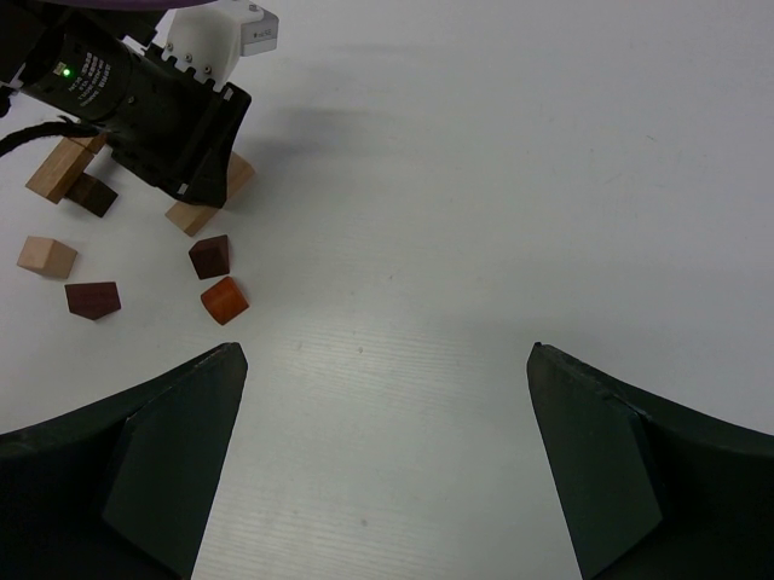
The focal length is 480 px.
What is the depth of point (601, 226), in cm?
40.2
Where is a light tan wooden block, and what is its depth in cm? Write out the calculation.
Position in the image: (44, 256)
Opposite edges: (41, 274), (54, 239)
Size in the image = √((54 − 41)² + (274 − 239)²) = 37 px
Actual size ≈ 3.4 cm
Distance from the camera = focal length × actual size ÷ size in the image = 480 × 3.4 ÷ 37 = 44.1 cm
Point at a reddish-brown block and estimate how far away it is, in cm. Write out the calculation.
Position in the image: (224, 301)
Opposite edges: (209, 311), (240, 290)
Size in the image = √((240 − 209)² + (311 − 290)²) = 37 px
Actual size ≈ 3.2 cm
Distance from the camera = focal length × actual size ÷ size in the image = 480 × 3.2 ÷ 37 = 41.5 cm
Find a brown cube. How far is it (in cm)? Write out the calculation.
Position in the image: (208, 254)
Opposite edges: (207, 239), (214, 276)
Size in the image = √((214 − 207)² + (276 − 239)²) = 38 px
Actual size ≈ 3.4 cm
Distance from the camera = focal length × actual size ÷ size in the image = 480 × 3.4 ÷ 38 = 42.9 cm
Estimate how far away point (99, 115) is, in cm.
29.1
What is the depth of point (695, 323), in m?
0.368
